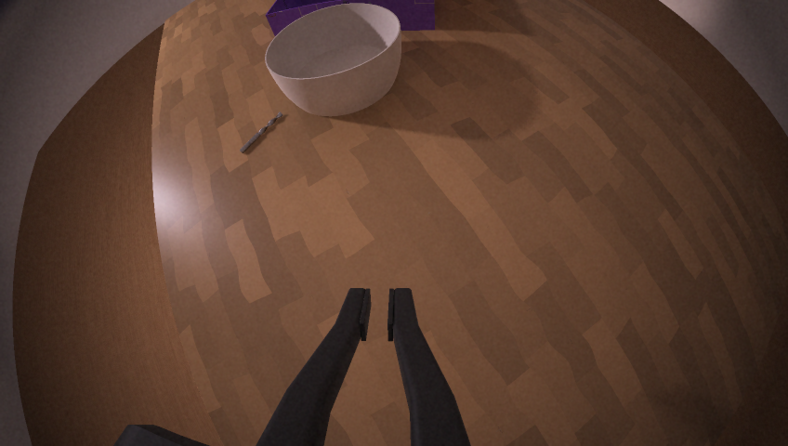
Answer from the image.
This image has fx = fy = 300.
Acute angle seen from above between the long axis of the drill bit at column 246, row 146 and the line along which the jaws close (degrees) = 49 deg
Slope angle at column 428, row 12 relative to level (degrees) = 90 deg
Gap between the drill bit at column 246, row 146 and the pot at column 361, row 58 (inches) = 0.8 inches
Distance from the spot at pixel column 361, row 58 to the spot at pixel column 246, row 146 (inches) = 7.4 inches
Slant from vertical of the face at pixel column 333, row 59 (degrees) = 90 deg
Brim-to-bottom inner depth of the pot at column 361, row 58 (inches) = 2.6 inches
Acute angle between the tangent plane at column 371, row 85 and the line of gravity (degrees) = 7 deg
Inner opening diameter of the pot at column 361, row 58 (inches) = 6.1 inches
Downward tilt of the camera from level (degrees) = 67 deg
